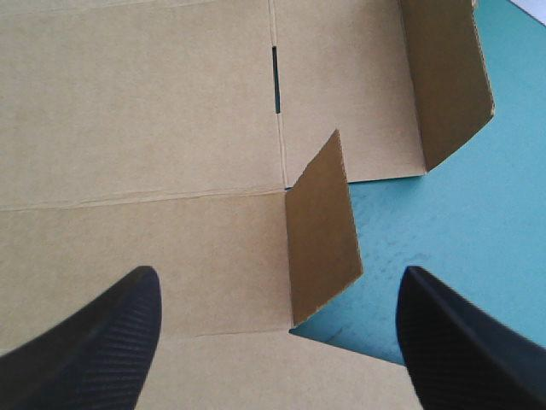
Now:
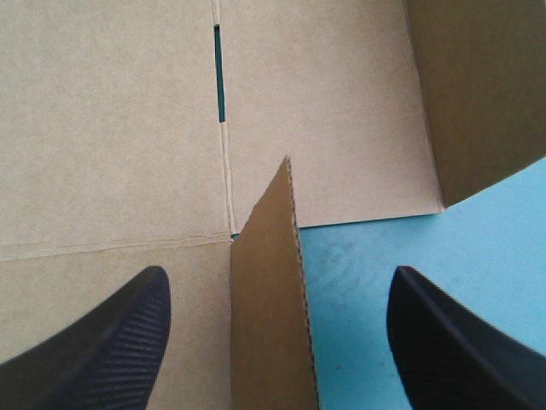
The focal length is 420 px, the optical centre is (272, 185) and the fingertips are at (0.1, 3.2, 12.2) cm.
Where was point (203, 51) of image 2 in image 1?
[264, 64]
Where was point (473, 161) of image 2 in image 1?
[444, 141]
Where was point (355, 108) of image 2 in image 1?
[369, 105]
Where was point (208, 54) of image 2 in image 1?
[268, 66]
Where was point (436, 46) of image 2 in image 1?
[424, 66]
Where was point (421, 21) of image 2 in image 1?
[416, 51]
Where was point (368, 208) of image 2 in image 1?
[377, 172]
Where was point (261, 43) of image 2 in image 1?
[305, 60]
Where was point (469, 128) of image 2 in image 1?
[442, 117]
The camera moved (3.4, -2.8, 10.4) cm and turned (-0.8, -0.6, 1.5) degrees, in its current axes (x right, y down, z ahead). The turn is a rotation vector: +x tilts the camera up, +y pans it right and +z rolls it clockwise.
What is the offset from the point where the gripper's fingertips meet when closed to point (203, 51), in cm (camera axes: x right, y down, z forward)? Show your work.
Same point in image 1: (264, 64)
Lens distortion: small
Without the rotation = (264, 64) rotated by (0.8, 0.6, -1.5) degrees = (265, 58)
Shift in x = 265 - 203 = 62 px
Pixels from centre = 265 - 272 = -7 px
Depth = (focal length × move right - pixels from centre × move ahead) / shift = (420 × 3.4 - (-7) × 10.4) / 62 = (1428 - (-72.8)) / 62 = 1500.8 / 62 = 24.2 cm
Right of the camera = (x - centre x) × depth / focal length = (203 - 272) × 24.2 / 420 = -4.0 cm
Down from the camera = (y - centre y) × depth / focal length = (51 - 185) × 24.2 / 420 = -7.7 cm
Offset = (right, down, depth) - fingertips = (-4.0, -7.7, 24.2) - (0.1, 3.2, 12.2) = (-4.1, -10.9, 12.0) cm
Between the fingers? no
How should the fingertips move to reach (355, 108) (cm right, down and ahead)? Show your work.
Same point in image 1: (369, 105)
Lens distortion: small
Without the rotation = (369, 105) rotated by (0.8, 0.6, -1.5) degrees = (372, 96)
Shift in x = 372 - 355 = 17 px
Pixels from centre = 372 - 272 = 100 px
Depth = (focal length × move right - pixels from centre × move ahead) / shift = (420 × 3.4 - 100 × 10.4) / 17 = (1428 - 1040) / 17 = 388 / 17 = 22.8 cm
Right of the camera = (x - centre x) × depth / focal length = (355 - 272) × 22.8 / 420 = 4.5 cm
Down from the camera = (y - centre y) × depth / focal length = (108 - 185) × 22.8 / 420 = -4.2 cm
Offset = (right, down, depth) - fingertips = (4.5, -4.2, 22.8) - (0.1, 3.2, 12.2) = (4.4, -7.4, 10.6) cm
Between the fingers? no
